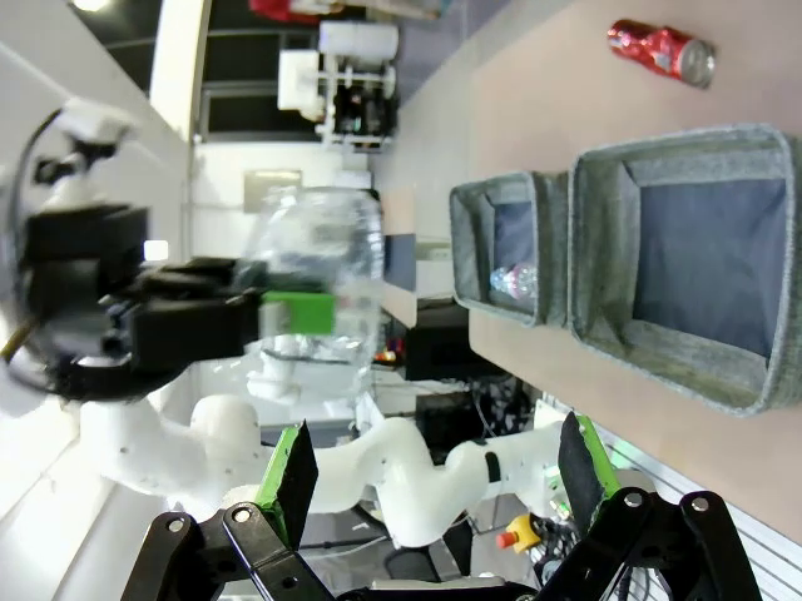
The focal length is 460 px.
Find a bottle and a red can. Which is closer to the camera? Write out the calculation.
Bottle: pixel (516, 281), depth ≈ 67.6 cm
Red can: pixel (667, 50), depth ≈ 34.1 cm
Compare the depths: 34.1 < 67.6
Closer: red can
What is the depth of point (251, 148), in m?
5.257
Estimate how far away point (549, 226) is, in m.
0.581
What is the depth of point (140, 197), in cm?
345.8
